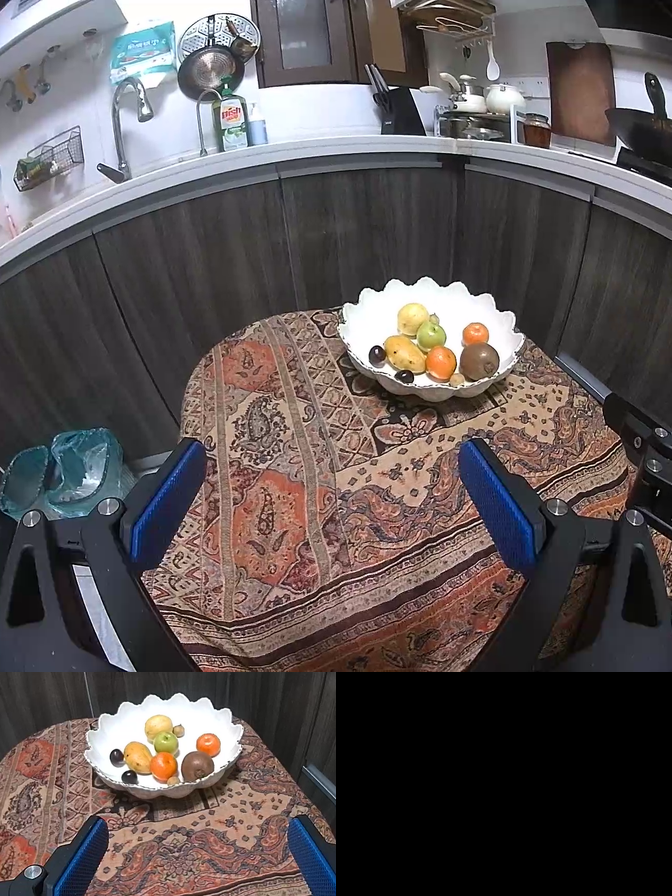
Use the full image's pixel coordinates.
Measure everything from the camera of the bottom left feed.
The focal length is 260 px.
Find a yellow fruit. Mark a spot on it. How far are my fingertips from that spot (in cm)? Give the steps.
Where the fingertips would meet: pixel (200, 817), depth ≈ 12.9 cm
Yellow fruit: pixel (158, 726), depth ≈ 50.0 cm
Forward = object depth - fingertip depth = 50.0 - 12.9 = 37.1 cm
Right of the fingertips ≈ -7.8 cm
Down from the fingertips ≈ -7.5 cm
Total distance = √(forward² + right² + down²) = √(37.1² + (-7.8)² + (-7.5)²) = 38.6 cm
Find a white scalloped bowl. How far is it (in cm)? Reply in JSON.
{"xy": [223, 719], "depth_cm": 51.4}
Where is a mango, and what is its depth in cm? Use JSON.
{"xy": [137, 756], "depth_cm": 44.4}
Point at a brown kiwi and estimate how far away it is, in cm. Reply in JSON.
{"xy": [197, 766], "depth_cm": 40.3}
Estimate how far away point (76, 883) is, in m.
0.074
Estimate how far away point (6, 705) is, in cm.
58.6
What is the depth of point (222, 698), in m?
0.868
